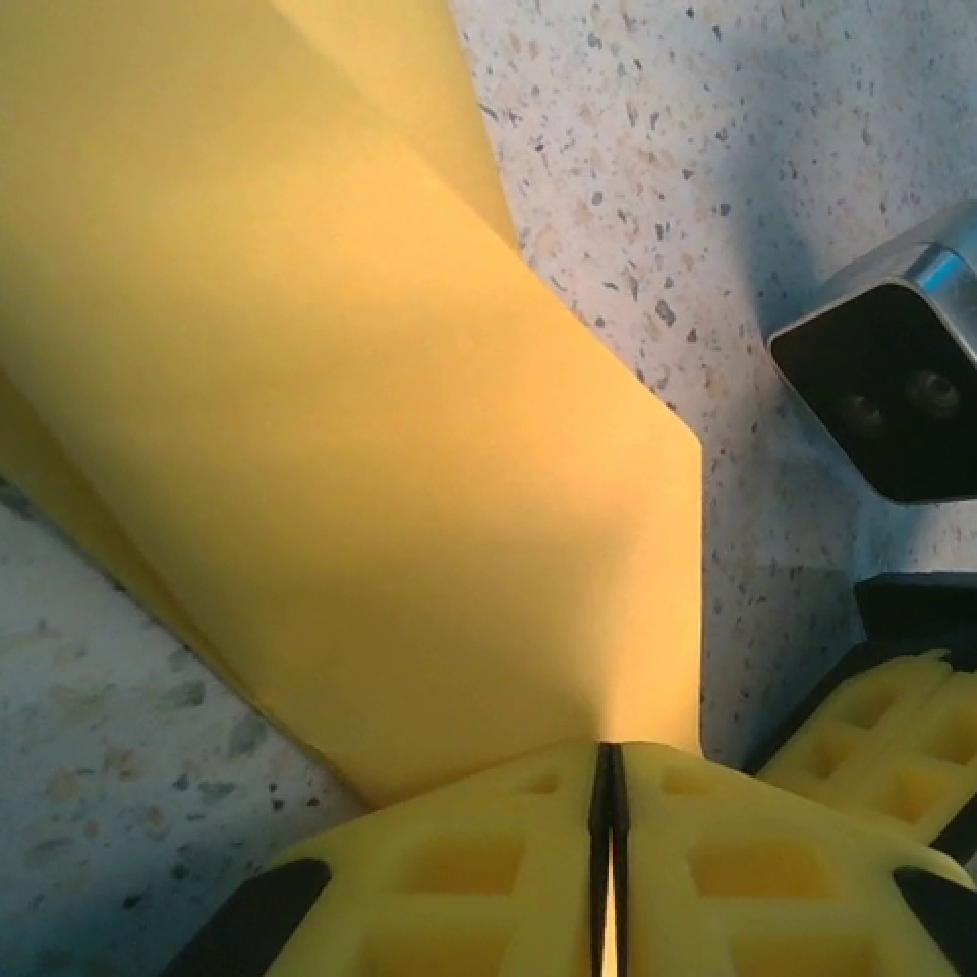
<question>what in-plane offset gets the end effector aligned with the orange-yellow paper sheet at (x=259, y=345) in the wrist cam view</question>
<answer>Left 0.031 m / up 0.053 m.</answer>
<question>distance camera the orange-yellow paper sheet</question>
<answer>0.068 m.</answer>
